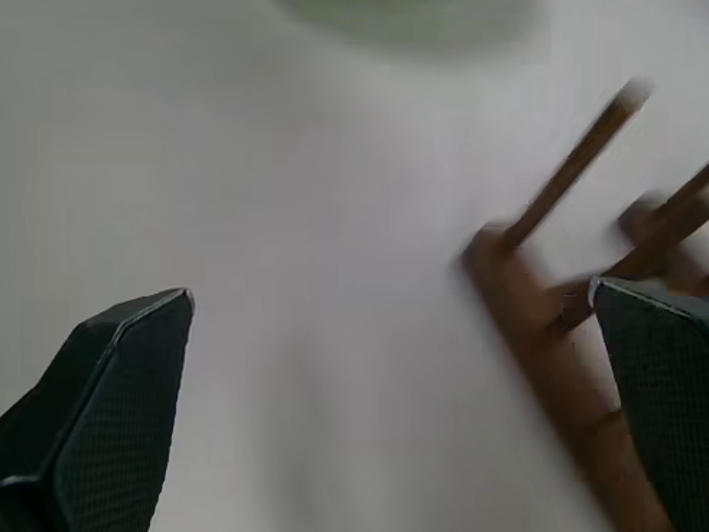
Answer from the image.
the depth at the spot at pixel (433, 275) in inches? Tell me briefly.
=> The camera is 9.1 in from the spot at pixel (433, 275).
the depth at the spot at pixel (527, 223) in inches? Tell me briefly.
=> The camera is 8.7 in from the spot at pixel (527, 223).
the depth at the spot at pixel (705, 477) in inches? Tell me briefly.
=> The camera is 2.9 in from the spot at pixel (705, 477).
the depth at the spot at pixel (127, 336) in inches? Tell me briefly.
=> The camera is 2.9 in from the spot at pixel (127, 336).
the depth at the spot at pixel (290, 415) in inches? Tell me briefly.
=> The camera is 7.1 in from the spot at pixel (290, 415).
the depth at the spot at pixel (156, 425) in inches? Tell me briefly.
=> The camera is 3.2 in from the spot at pixel (156, 425).
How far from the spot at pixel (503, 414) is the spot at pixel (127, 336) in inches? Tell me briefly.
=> Close to 6.3 in.
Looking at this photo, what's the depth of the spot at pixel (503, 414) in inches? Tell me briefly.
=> About 8.0 in from the camera.
